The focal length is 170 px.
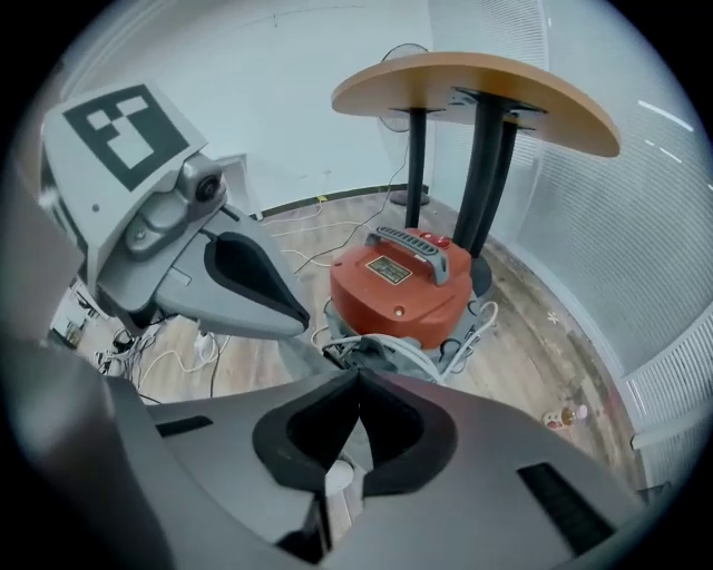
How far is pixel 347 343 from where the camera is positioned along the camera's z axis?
0.762ft

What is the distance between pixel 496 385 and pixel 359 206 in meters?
1.666

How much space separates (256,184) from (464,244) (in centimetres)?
191.6

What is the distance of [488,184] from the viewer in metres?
0.364

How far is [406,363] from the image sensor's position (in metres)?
0.212

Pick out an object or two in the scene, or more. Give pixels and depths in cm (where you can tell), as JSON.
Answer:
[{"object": "red vacuum cleaner", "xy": [400, 284], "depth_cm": 22.1}, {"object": "round wood-topped table", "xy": [479, 89]}, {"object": "white hose", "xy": [418, 359], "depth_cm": 18.4}]

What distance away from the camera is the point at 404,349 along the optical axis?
186mm

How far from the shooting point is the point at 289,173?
144.1cm

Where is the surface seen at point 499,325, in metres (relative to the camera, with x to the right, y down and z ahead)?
(0.607, 0.169, 0.598)

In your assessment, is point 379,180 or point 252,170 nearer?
point 252,170

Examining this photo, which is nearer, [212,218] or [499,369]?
[212,218]

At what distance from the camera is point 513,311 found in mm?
631

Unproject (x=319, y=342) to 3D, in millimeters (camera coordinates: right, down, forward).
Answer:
(-162, 217, 624)

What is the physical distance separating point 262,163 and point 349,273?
6.130 feet

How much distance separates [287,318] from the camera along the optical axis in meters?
0.114

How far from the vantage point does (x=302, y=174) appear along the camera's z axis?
1489mm

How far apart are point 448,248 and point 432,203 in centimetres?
155.6

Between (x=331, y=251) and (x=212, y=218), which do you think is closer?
(x=212, y=218)
